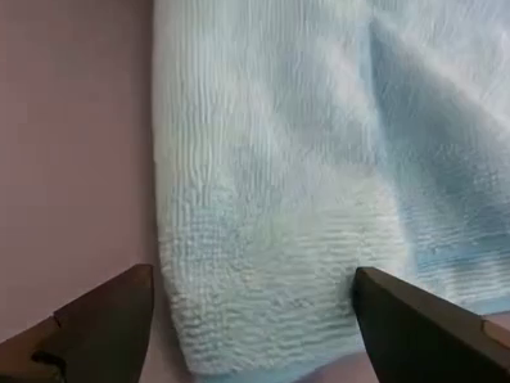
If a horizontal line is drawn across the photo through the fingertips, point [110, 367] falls below it.
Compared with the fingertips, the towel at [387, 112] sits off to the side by 52 millimeters right.
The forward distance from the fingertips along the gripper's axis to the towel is 55 millimeters.
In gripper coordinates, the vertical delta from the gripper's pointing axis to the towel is 37 millimeters up.
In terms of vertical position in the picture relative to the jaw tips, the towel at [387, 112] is further up.
